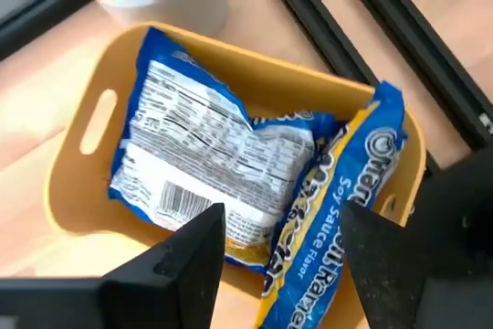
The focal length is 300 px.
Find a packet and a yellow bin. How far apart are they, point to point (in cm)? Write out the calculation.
Packet: pixel (202, 155), depth: about 16.8 cm
Yellow bin: pixel (277, 86), depth: about 19.3 cm
Difference across the image: about 6.4 cm
Depth difference = 19.3 - 16.8 = 2.5 cm
Straight-line distance = sqrt(difference across the image^2 + depth difference^2) = sqrt(6.4^2 + 2.5^2) = 6.9 cm
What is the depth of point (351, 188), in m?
0.130
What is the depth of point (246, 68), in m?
0.186
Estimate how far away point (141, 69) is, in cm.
17.8
